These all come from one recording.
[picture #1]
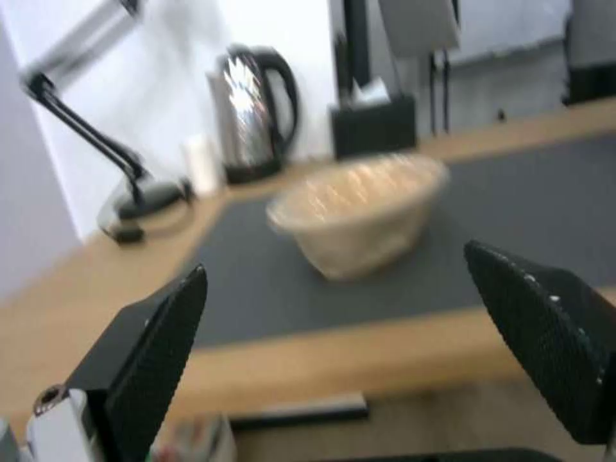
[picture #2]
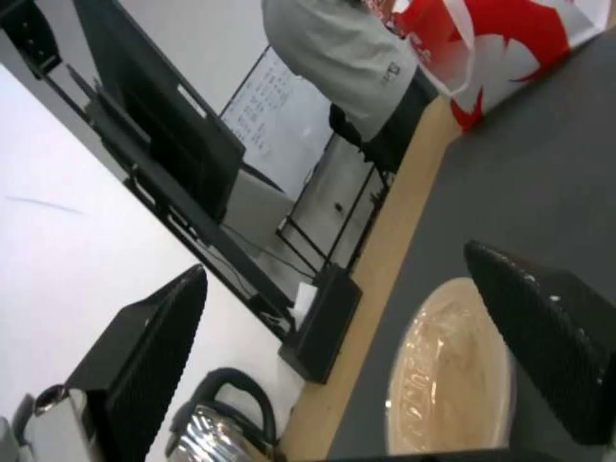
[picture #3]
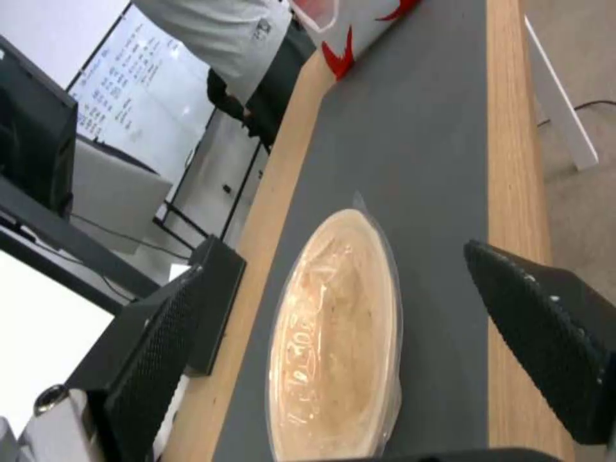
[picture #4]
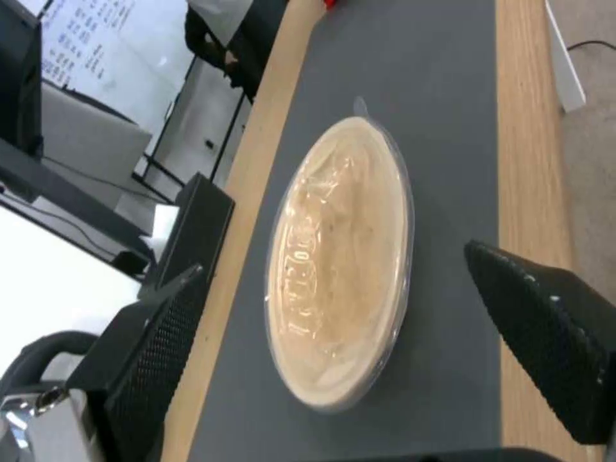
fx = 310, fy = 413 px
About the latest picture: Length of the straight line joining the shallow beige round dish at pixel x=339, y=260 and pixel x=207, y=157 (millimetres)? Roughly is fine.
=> approx 2981 mm
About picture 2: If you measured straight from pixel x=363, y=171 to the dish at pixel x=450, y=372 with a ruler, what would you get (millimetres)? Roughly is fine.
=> About 3213 mm.
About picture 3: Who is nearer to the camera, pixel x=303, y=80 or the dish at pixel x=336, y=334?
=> The dish at pixel x=336, y=334 is closer.
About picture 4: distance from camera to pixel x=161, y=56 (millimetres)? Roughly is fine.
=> The camera is 2505 mm from pixel x=161, y=56.
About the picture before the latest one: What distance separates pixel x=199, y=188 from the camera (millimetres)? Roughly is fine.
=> Its depth is about 2991 mm.
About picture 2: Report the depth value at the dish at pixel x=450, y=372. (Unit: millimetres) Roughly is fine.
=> Somewhere near 368 mm.
